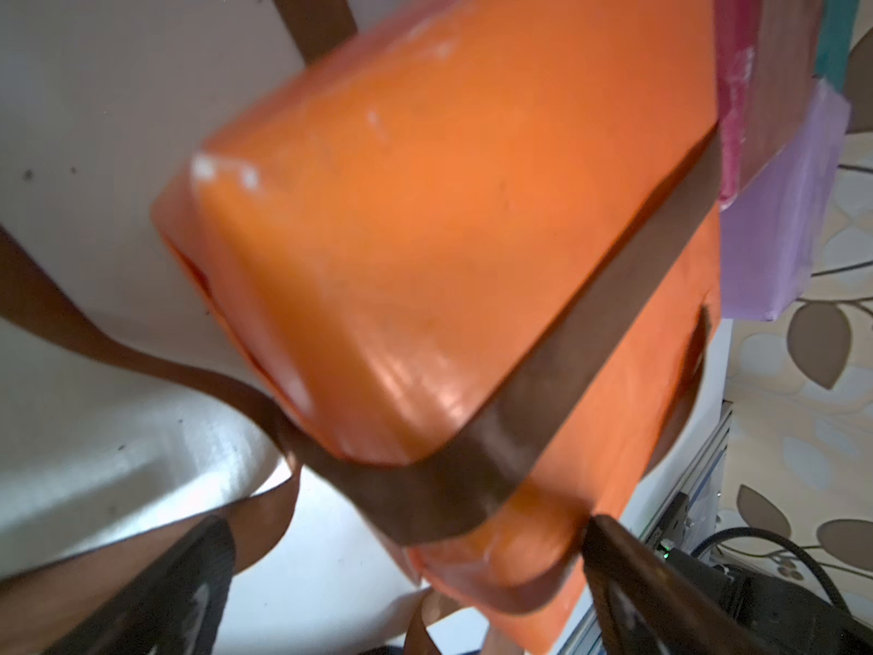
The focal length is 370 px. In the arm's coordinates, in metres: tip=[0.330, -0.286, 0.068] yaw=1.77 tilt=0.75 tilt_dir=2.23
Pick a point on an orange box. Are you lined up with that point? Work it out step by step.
Orange box: pixel (425, 227)
Spot straight below the gripper: (410, 533)
Offset right in the image ≈ -0.022 m (measured parallel to the ground, though from here the point appears right of the landing spot)
Offset up in the image ≈ 0.070 m
Image right, in the arm's axes = (cos(yaw), sin(yaw)) = (cos(1.77), sin(1.77)) = (-0.198, 0.980)
Image up, in the arm's axes = (-sin(yaw), cos(yaw)) = (-0.980, -0.198)
Move = offset right × image right + offset up × image up = -0.022 × (-0.198, 0.980) + 0.070 × (-0.980, -0.198) = (-0.064, -0.035) m
Target = tip + move = (0.330, -0.286) + (-0.064, -0.035) = (0.266, -0.321) m
Distance to move = √((-0.064)² + (-0.035)²) = 0.073 m
Lined up (within 0.02 m)? 0.073 ≥ 0.02, so no
